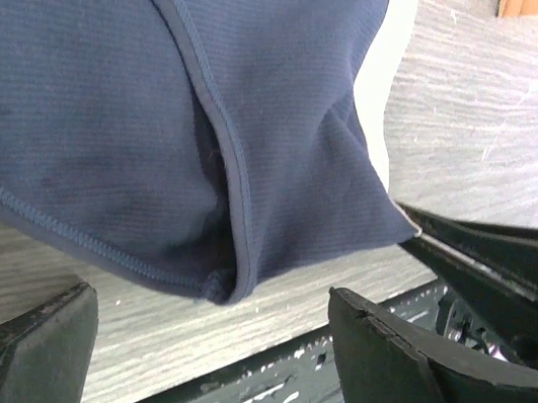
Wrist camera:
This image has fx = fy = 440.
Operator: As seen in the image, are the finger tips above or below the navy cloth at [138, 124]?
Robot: below
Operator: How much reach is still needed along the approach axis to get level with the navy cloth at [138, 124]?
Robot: 3.8 cm
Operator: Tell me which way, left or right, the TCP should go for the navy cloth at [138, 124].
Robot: left
